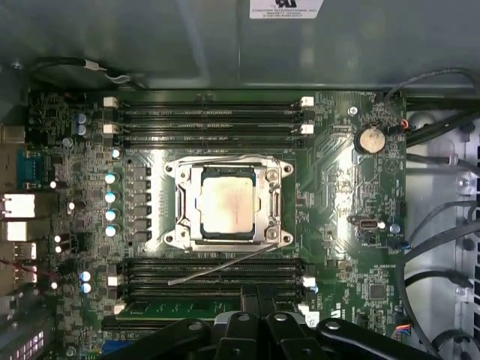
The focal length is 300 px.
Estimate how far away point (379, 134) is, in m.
0.234
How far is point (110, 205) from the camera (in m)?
0.240
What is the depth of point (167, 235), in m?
0.239
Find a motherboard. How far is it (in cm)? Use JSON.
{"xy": [175, 184], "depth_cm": 23.6}
